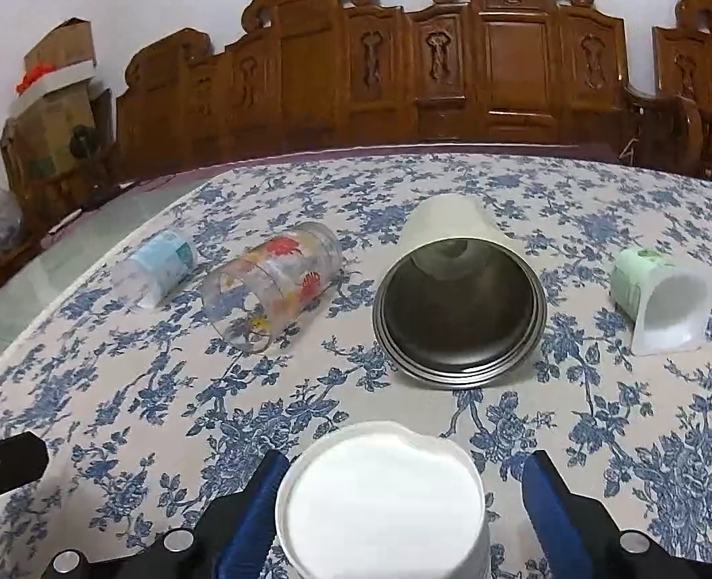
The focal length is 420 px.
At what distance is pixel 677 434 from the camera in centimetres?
16.6

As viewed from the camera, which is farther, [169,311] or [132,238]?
[132,238]

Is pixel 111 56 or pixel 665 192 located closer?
pixel 665 192

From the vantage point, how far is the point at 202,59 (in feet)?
4.794

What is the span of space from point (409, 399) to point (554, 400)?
83 millimetres

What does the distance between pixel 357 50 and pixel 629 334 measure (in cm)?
134.5

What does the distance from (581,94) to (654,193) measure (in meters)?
0.802

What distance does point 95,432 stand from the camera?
0.804ft

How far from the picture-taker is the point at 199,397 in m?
0.258

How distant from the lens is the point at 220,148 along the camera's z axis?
1569 millimetres

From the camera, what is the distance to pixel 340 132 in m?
1.377

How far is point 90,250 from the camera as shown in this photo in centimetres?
62.7

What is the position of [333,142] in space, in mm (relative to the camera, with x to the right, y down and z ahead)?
(-88, -518, 1398)

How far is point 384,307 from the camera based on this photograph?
216mm

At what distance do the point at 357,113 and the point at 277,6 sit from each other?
1.850 feet

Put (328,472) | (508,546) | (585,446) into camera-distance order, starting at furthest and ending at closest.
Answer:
(585,446) > (508,546) > (328,472)

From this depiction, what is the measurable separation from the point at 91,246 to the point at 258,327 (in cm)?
54.0

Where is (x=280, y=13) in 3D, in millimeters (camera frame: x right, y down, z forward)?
(-309, -1039, 1289)

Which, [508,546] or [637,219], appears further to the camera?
[637,219]

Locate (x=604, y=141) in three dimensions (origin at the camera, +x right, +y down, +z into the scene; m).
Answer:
(0.741, -0.492, 1.069)

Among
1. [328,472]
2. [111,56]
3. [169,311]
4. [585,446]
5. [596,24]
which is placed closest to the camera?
[328,472]

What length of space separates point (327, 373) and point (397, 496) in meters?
0.169

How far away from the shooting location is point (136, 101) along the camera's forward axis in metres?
1.637
